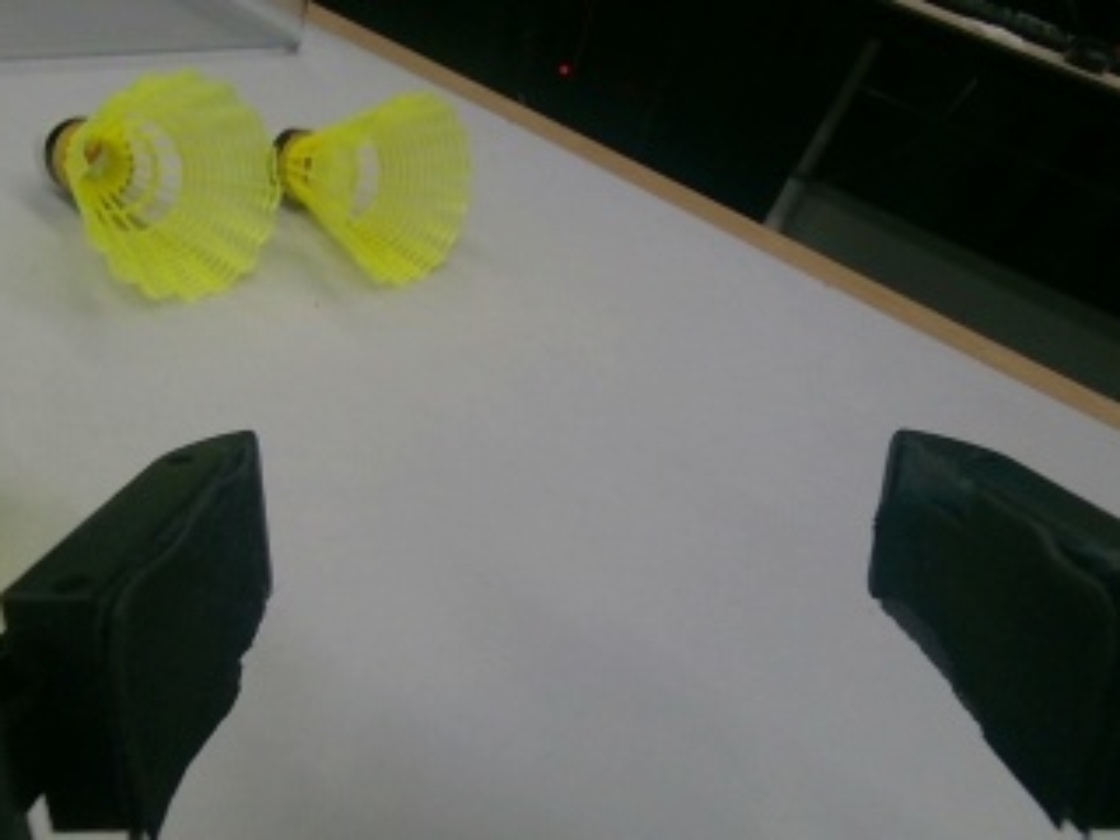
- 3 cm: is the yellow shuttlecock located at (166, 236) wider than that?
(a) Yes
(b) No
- (a)
